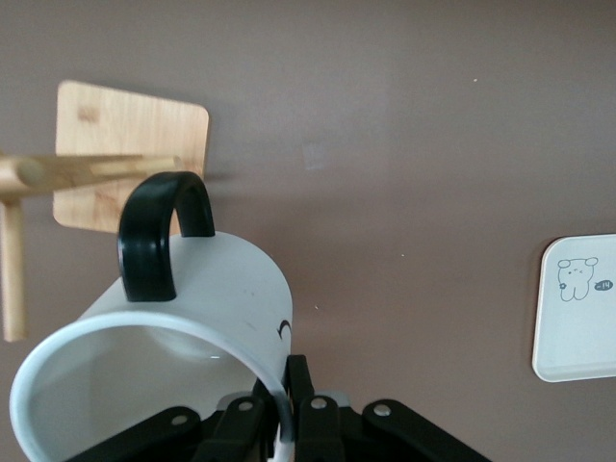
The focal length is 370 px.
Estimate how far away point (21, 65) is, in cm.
39.8
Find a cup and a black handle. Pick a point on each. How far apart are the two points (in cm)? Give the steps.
Cup: at (144, 353), depth ≈ 18.4 cm
Black handle: at (166, 192), depth ≈ 11.2 cm
Offset across the image ≈ 8.2 cm
Depth offset = 18.4 − 11.2 = 7.2 cm
Straight-line distance = √(offset across the image² + depth offset²) = √(8.2² + 7.2²) = 10.9 cm
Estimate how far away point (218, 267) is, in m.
0.141
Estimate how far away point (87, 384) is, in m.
0.146
